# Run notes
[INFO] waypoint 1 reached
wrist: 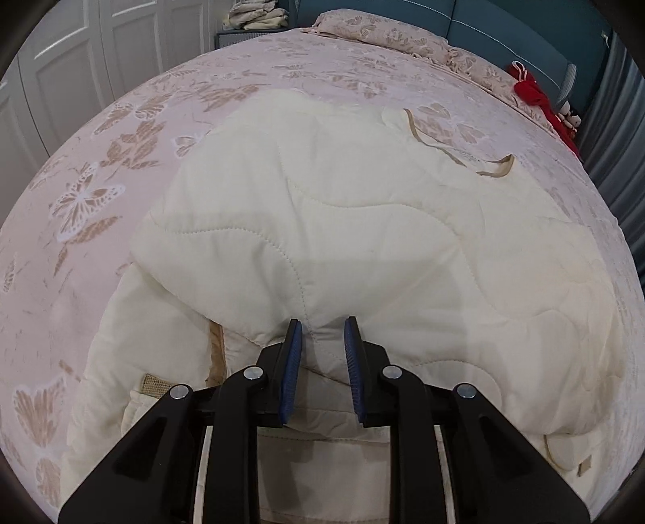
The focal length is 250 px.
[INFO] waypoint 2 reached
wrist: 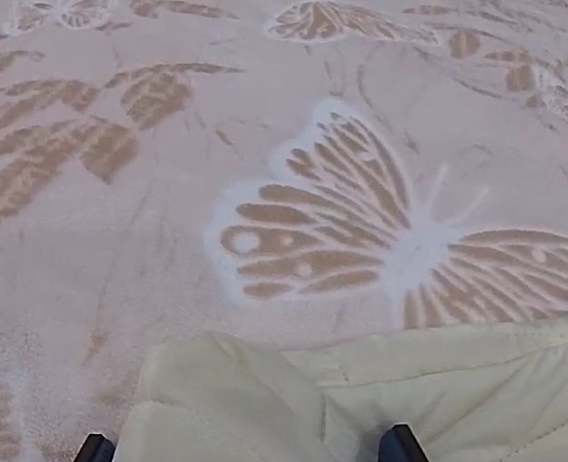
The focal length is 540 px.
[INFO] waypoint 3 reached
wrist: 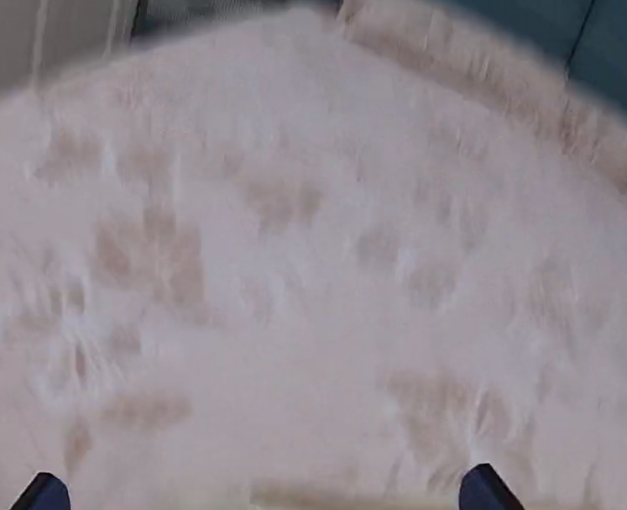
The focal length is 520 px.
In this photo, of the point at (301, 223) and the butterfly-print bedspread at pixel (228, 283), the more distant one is the point at (301, 223).
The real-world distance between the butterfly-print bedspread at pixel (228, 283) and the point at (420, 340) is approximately 16.4 cm.
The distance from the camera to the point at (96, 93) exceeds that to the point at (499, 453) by 19.1 cm.
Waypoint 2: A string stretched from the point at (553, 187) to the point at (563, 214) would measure 1.5 cm.
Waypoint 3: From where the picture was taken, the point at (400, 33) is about 125.3 cm away.
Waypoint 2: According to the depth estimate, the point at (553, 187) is 19.5 cm from the camera.
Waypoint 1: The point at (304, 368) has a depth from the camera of 11.3 cm.
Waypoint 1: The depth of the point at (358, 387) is 7.3 cm.
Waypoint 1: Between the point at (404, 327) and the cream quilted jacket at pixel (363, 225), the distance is 5.8 cm.
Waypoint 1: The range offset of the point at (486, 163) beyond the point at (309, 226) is 15.9 cm.
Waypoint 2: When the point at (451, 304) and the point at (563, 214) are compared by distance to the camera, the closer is the point at (451, 304).
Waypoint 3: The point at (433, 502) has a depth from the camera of 29.8 cm.
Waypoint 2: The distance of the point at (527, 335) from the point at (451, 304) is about 2.4 cm.
